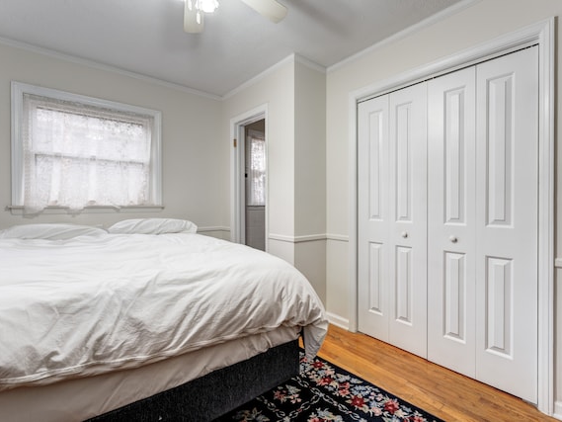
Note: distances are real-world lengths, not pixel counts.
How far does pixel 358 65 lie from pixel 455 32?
825mm

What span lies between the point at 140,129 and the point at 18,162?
1.05 metres

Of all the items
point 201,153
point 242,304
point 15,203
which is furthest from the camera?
point 201,153

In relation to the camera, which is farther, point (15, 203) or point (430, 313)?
point (15, 203)

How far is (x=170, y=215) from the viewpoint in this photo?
336 centimetres

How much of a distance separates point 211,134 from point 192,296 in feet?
9.32

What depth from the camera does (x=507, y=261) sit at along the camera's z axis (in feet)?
5.67

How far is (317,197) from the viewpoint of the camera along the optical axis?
283 cm

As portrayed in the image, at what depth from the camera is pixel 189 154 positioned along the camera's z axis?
3514 mm

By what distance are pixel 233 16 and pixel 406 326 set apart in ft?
8.79

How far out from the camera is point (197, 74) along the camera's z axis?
10.3 ft

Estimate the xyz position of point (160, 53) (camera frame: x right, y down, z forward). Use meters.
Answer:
(-1.09, -1.43, 2.70)

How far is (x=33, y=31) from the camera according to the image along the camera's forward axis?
7.79 feet

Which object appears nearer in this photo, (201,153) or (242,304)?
(242,304)

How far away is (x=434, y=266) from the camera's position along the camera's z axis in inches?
82.2

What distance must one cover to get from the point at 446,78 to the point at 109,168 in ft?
10.1

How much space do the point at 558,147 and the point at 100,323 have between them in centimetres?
229

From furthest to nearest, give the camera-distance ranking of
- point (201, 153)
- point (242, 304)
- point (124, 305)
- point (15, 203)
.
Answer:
point (201, 153) > point (15, 203) > point (242, 304) > point (124, 305)

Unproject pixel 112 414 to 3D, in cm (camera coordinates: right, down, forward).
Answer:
(-58, 70, 103)

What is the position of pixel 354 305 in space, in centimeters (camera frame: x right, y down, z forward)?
(67, 87, 264)

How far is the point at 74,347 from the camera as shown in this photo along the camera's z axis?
3.18ft

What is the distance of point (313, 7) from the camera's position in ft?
6.61

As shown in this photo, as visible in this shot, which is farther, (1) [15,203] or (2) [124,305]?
(1) [15,203]
